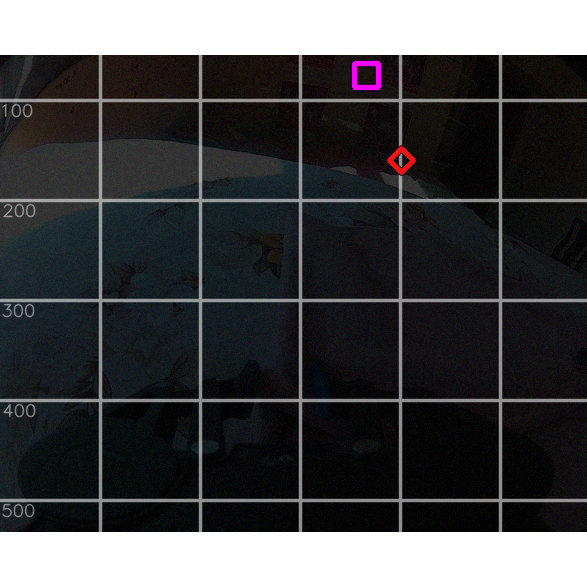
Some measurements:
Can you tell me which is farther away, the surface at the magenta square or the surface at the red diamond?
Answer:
The surface at the red diamond
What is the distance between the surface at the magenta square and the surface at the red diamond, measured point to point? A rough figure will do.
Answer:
Approx. 86 cm
